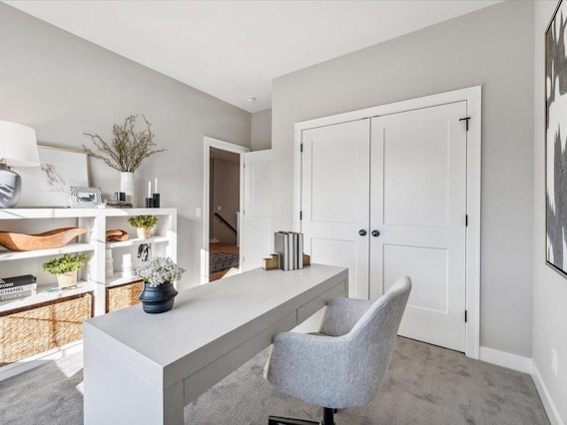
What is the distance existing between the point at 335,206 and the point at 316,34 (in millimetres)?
1563

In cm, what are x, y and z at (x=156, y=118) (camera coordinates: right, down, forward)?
(-142, -105, 316)

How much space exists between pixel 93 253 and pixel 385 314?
237 centimetres

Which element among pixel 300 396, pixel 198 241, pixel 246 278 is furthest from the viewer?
pixel 198 241

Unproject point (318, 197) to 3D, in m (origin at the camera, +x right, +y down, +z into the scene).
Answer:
(0.37, -0.16, 3.02)

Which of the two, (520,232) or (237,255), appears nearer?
(520,232)

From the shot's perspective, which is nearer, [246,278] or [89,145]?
[246,278]

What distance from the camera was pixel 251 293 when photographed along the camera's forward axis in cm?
140

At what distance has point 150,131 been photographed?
3.09 m

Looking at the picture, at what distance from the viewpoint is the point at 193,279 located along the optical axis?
357 cm

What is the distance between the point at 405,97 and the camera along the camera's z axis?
100 inches

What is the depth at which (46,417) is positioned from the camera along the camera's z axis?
1559 millimetres

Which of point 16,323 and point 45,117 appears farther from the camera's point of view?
point 45,117

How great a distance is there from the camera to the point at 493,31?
218 centimetres

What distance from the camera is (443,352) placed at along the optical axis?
7.58 ft

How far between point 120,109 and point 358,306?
9.35 feet

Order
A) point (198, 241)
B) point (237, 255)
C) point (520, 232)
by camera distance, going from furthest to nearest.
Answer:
point (237, 255) > point (198, 241) > point (520, 232)

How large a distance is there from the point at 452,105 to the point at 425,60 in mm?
481

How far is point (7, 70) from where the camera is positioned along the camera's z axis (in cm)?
210

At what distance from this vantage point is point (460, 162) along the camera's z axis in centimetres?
228

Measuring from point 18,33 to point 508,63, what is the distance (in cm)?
368

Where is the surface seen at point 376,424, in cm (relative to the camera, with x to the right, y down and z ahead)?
(49, 113, 154)

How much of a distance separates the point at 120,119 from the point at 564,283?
11.6ft
